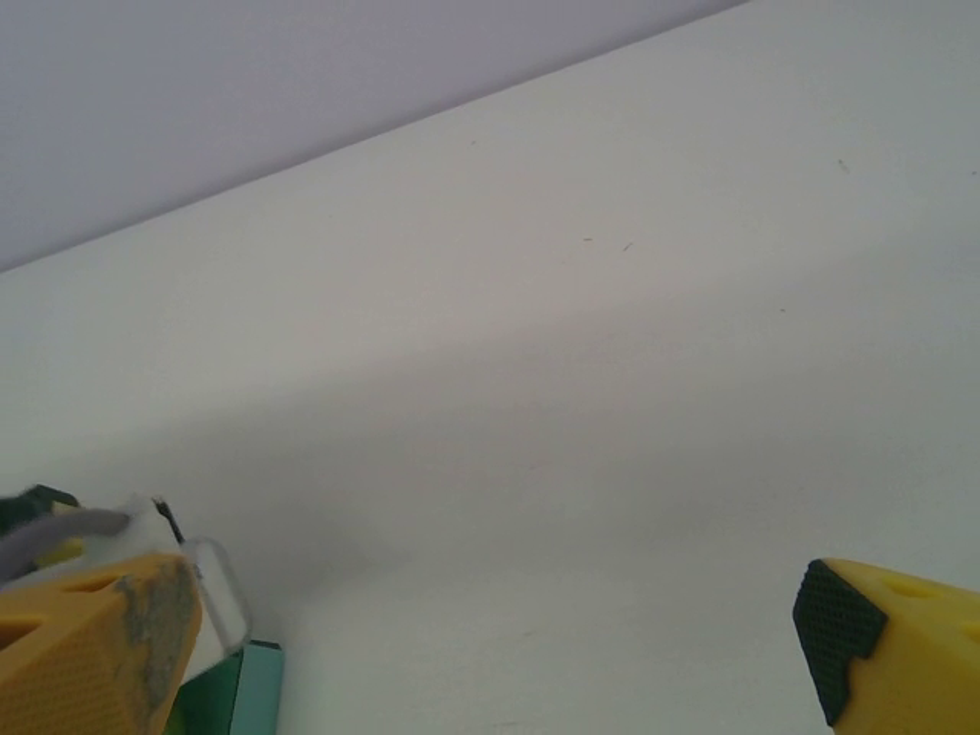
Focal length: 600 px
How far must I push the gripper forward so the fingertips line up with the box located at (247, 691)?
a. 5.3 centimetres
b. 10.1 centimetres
b
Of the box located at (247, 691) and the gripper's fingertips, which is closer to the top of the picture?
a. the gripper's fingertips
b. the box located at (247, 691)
a
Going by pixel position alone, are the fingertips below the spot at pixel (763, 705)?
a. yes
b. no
b
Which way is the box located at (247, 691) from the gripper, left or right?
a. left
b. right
a
